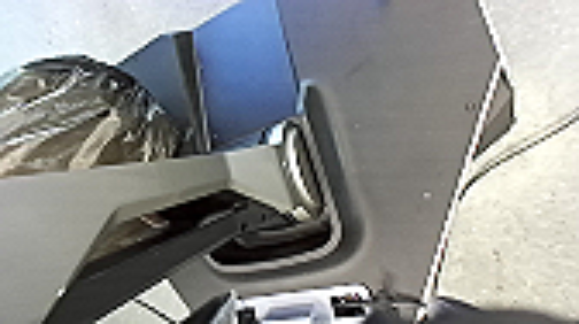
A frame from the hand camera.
Say which is nearer to the lens: the spot at (222,174) or the spot at (418,167).
Answer:
the spot at (222,174)
Is the spot at (484,249) nearer to the point the photo was taken from than the spot at (29,129)? (yes/no)
Answer:
no
please estimate depth for the spot at (560,270)
[millimetres]
Answer:
~600 millimetres
Any idea how far the spot at (29,129) is from the spot at (418,167) in millimetres?
Answer:
~385 millimetres
Find the distance between the spot at (484,249) and the spot at (446,43). [millimetres]
Answer:
~484 millimetres
I'd like the distance from the camera to the spot at (446,43). [millimetres]
Answer:
~352 millimetres
